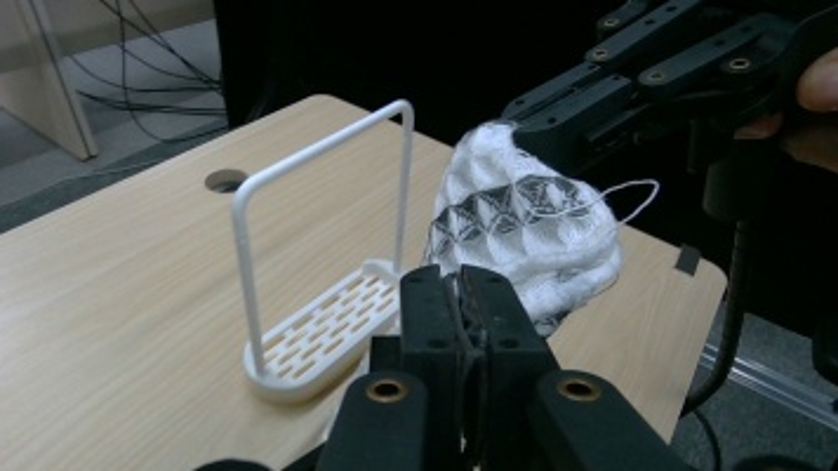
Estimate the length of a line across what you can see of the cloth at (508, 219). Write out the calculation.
True span ≈ 5.9 cm
Edge pixels: (443, 180), (611, 280)
Span in the image = √((611 − 443)² + (280 − 180)²) = 196 px
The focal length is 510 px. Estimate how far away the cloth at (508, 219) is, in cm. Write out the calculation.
Depth = focal length × true span / span in the image = 510 × 5.9 / 196 = 15.4 cm
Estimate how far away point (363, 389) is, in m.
0.071
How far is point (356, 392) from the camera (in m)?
0.071
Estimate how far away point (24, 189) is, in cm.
149.7
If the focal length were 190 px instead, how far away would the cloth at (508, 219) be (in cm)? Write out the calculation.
Depth = focal length × true span / span in the image = 190 × 5.9 / 196 = 5.7 cm
